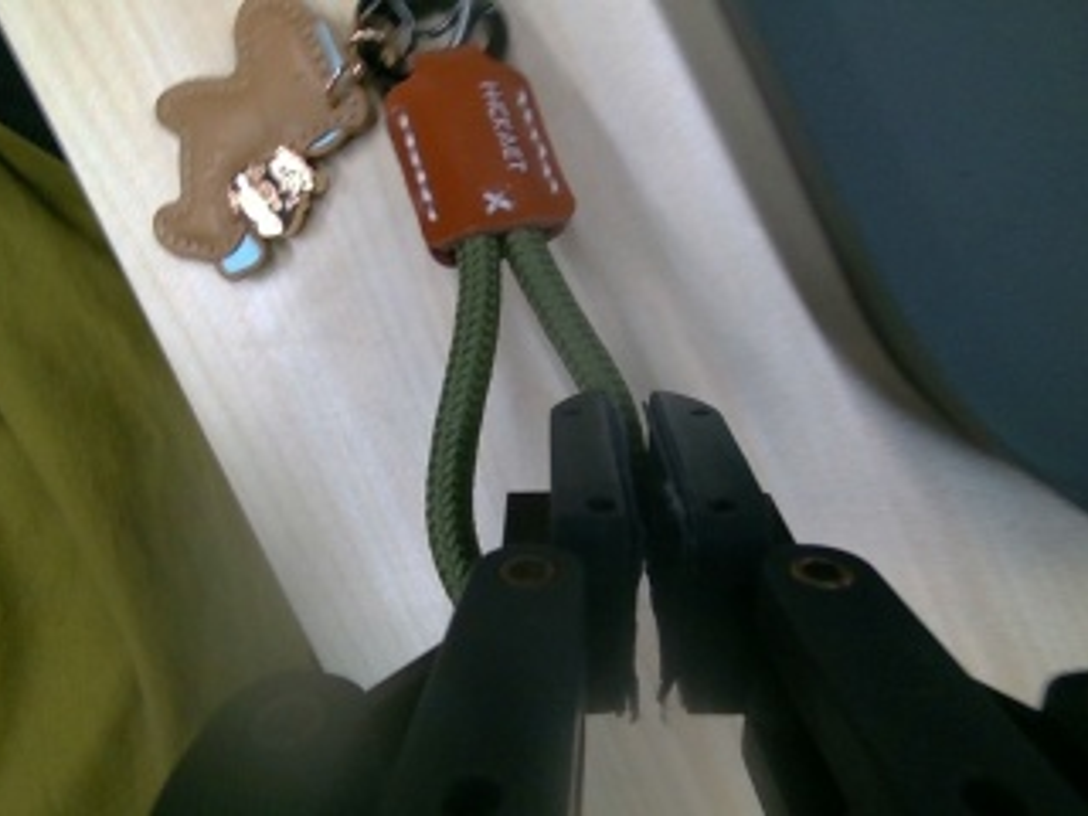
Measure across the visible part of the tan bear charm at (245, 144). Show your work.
True size ≈ 5.5 cm
Opposite edges: (159, 241), (333, 46)
Apparent size = √((333 − 159)² + (241 − 46)²) = 261 px
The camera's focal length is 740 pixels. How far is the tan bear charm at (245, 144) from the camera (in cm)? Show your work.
Depth = focal length × true size / apparent size = 740 × 5.5 / 261 = 15.6 cm
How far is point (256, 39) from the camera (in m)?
0.144
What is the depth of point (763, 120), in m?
0.134
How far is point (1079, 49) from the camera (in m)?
0.122
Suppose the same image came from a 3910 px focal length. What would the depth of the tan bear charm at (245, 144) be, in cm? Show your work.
Depth = focal length × true size / apparent size = 3910 × 5.5 / 261 = 82.4 cm
